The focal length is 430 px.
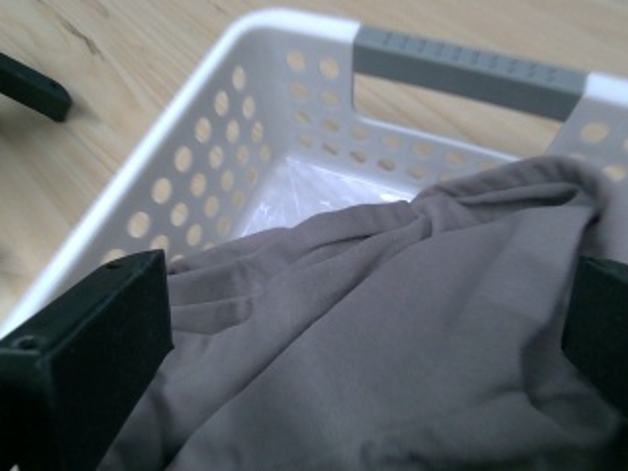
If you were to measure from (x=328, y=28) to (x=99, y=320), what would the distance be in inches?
5.20

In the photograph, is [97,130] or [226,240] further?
[97,130]

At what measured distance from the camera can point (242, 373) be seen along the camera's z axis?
0.495ft

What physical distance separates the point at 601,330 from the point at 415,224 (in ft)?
0.344

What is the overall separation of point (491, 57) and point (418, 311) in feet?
0.297

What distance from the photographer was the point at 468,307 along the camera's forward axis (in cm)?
14.1

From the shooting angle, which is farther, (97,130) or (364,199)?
(97,130)

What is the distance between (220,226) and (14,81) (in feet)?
0.471

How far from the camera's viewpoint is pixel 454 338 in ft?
0.442

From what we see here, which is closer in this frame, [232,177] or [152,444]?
[152,444]

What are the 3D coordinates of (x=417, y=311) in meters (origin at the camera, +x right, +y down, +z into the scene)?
(0.036, 0.026, 0.146)

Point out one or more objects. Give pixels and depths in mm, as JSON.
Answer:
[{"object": "cloth", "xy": [379, 324], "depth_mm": 146}, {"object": "grey handle", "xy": [466, 59], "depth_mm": 145}]

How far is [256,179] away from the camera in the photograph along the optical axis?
211 mm

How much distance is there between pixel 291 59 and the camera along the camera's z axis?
171 mm

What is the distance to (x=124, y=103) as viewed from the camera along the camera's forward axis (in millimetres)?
253

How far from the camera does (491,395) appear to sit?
12.0 centimetres

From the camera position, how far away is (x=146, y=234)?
0.478 ft

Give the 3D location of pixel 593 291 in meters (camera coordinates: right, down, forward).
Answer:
(0.054, 0.011, 0.081)
